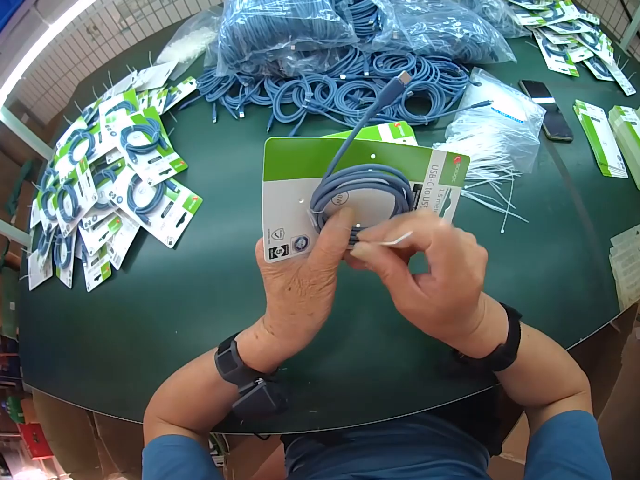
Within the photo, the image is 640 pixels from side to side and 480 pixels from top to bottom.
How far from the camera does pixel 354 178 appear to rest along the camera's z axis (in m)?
0.19

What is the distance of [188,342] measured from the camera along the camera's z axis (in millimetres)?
381

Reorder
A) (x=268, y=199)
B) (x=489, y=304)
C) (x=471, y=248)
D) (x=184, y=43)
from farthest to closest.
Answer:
(x=184, y=43), (x=489, y=304), (x=268, y=199), (x=471, y=248)

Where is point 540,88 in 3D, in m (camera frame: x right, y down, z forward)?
(0.469, -0.320, 0.411)

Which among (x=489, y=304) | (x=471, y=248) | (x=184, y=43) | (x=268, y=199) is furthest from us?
(x=184, y=43)

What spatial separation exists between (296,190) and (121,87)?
0.83m

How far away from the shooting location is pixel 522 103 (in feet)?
1.28

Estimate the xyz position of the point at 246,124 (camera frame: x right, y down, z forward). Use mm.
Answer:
(-141, -215, 496)

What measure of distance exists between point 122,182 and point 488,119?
2.150 feet

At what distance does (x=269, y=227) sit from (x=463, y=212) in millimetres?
295

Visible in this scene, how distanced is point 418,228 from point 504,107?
0.41m

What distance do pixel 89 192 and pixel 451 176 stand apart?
0.59m

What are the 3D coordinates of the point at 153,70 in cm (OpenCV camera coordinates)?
(-49.2, -47.2, 61.2)

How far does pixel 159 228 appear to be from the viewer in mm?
432

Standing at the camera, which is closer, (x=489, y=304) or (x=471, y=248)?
(x=471, y=248)

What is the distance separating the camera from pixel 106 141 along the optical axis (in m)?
0.45

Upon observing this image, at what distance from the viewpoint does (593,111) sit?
0.37 meters

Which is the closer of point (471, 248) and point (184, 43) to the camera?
point (471, 248)

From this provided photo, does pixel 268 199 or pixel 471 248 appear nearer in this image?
pixel 471 248

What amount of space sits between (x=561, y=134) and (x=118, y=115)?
0.91 m

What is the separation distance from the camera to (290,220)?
0.722 feet

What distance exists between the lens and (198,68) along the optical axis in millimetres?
588

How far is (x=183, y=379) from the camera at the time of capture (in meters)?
0.26
